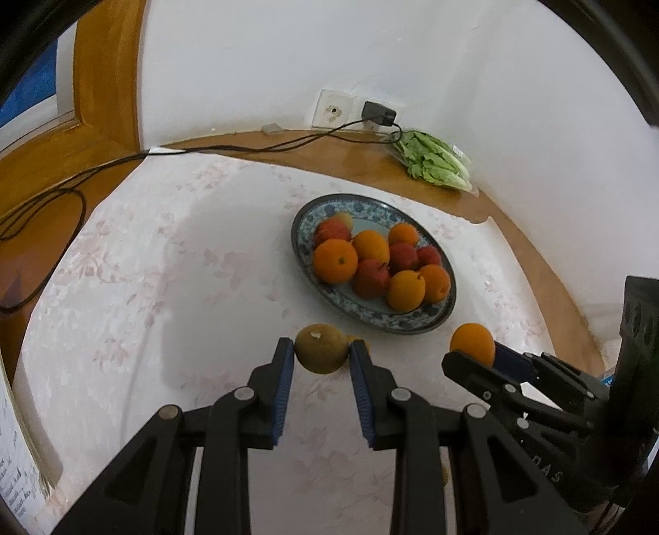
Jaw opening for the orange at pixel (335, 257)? 3.5 cm
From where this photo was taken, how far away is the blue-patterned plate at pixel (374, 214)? 28.7 cm
